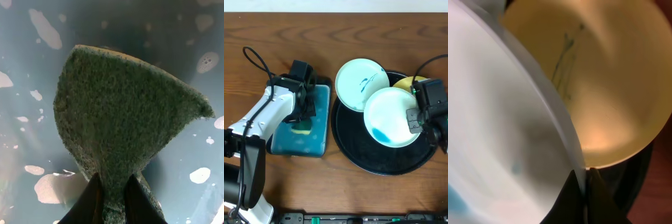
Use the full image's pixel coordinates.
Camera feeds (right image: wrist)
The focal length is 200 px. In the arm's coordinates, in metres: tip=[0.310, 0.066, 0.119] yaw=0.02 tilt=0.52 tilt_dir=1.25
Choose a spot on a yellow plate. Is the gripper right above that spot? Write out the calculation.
Yellow plate: at (624, 81)
Where the gripper would land: (557, 150)
Offset right in the image ≈ 0.065 m
Offset up in the image ≈ 0.072 m
Image right, in the arm's axes = (cos(yaw), sin(yaw)) = (cos(0.02), sin(0.02)) = (1.000, 0.020)
Image up, in the arm's axes = (-sin(yaw), cos(yaw)) = (-0.020, 1.000)
Move = offset right × image right + offset up × image up = 0.065 × (1.000, 0.020) + 0.072 × (-0.020, 1.000) = (0.064, 0.073) m
Target = tip + move = (0.310, 0.066) + (0.064, 0.073) = (0.374, 0.139) m
Length of the move = √(0.064² + 0.073²) = 0.097 m
Lined up (within 0.02 m)? 0.097 ≥ 0.02, so no
